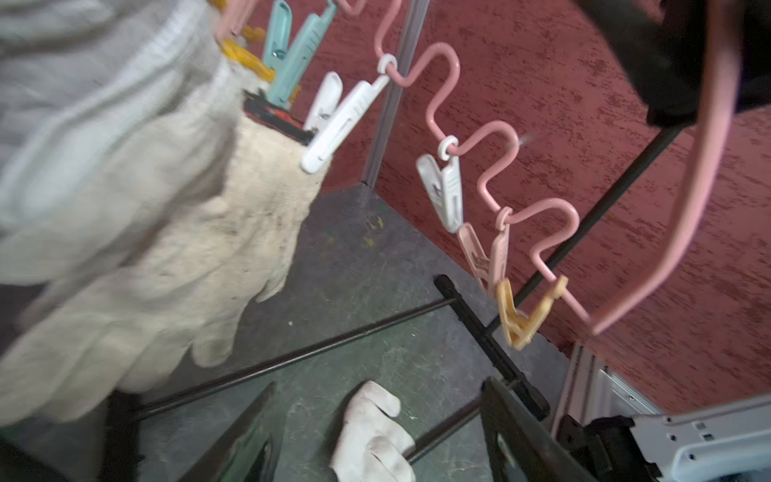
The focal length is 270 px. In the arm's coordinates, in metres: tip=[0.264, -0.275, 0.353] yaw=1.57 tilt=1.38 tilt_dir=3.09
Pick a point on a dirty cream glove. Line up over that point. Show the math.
Dirty cream glove: pixel (373, 442)
Spot straight below the gripper: below the image
Offset right in the image ≈ 0.081 m
Offset up in the image ≈ 0.084 m
Image right, in the arm's axes = (cos(yaw), sin(yaw)) = (cos(1.57), sin(1.57)) = (0.001, 1.000)
Image up, in the arm's axes = (-sin(yaw), cos(yaw)) = (-1.000, 0.001)
Move = offset right × image right + offset up × image up = 0.081 × (0.001, 1.000) + 0.084 × (-1.000, 0.001) = (-0.084, 0.081) m
Target = tip + move = (0.264, -0.275) + (-0.084, 0.081) = (0.180, -0.194) m
Distance to move = √((-0.084)² + 0.081²) = 0.117 m
Lined up before the move (within 0.02 m)? 0.117 ≥ 0.02, so no
